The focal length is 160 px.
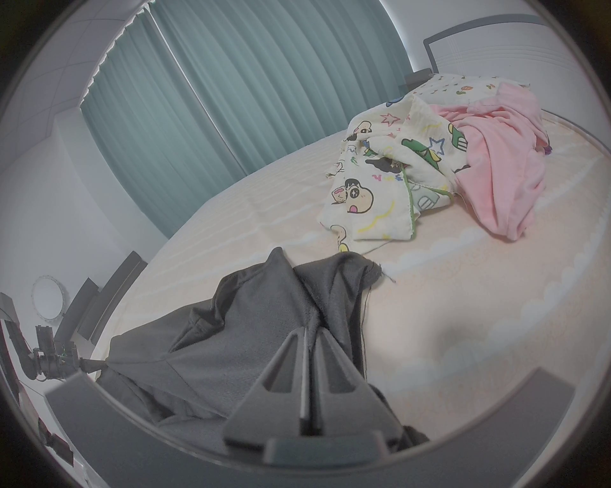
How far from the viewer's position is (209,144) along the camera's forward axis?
129.7 centimetres

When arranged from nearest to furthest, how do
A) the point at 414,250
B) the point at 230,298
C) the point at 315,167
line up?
the point at 414,250
the point at 230,298
the point at 315,167

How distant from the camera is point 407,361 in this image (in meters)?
0.071

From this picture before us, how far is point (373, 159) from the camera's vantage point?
0.590ft

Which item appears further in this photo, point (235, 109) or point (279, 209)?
point (235, 109)

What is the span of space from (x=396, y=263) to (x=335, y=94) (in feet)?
5.028

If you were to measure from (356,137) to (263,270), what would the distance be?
234 mm

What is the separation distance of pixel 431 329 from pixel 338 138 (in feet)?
2.712

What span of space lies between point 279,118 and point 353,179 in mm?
1438

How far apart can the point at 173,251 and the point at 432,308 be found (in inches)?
29.71

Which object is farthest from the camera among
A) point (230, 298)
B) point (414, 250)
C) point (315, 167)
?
point (315, 167)

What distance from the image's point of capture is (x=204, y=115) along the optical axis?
3.648 ft

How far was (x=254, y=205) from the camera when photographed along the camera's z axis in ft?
1.359

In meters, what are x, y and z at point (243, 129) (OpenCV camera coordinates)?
(-0.542, -1.004, 1.223)

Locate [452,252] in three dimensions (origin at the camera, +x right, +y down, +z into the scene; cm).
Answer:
(11.3, 0.6, 10.1)

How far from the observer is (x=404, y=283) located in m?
0.106

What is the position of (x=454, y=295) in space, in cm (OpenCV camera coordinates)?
(9.6, 3.3, 8.1)

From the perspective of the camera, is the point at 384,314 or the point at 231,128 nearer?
the point at 384,314

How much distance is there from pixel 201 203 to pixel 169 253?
4.746 feet

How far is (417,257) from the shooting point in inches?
4.49

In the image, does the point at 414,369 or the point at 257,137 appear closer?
the point at 414,369

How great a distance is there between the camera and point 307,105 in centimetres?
110.2

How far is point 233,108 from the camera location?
3.590ft
